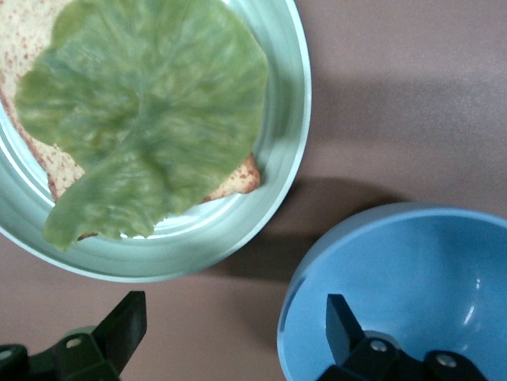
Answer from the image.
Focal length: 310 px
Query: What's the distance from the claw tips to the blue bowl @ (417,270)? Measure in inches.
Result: Distance is 4.4 in.
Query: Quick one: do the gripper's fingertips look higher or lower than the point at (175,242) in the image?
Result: In the image, the gripper's fingertips appear lower than the point at (175,242).
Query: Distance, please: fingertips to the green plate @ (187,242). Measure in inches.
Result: 1.9 in, roughly.
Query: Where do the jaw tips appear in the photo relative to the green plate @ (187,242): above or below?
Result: In the photo, the jaw tips are below the green plate @ (187,242).
